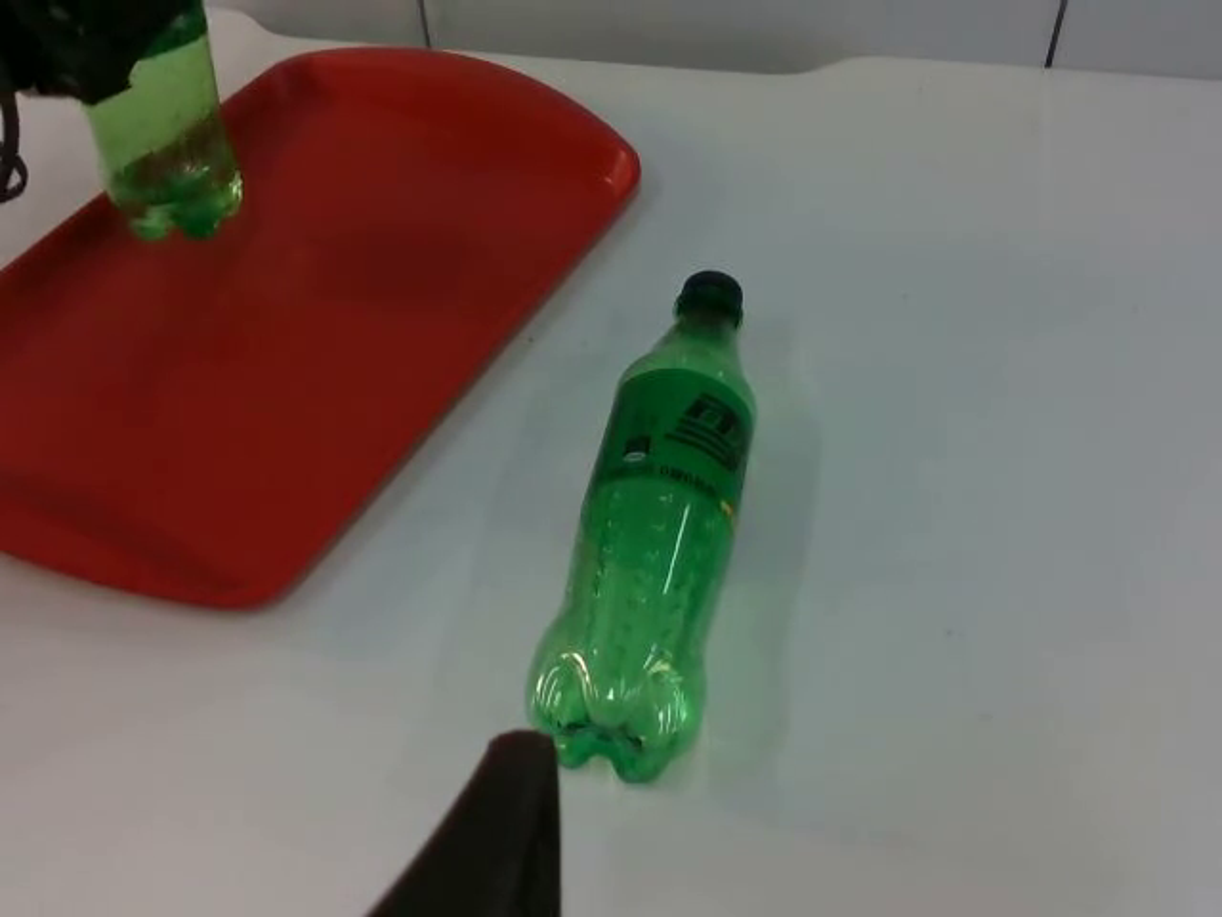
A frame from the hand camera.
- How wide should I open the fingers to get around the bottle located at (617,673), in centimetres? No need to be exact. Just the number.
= 6
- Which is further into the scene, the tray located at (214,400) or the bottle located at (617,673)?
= tray
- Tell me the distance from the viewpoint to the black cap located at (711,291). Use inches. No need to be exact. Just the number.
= 21
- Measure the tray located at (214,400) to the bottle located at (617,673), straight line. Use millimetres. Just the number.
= 265
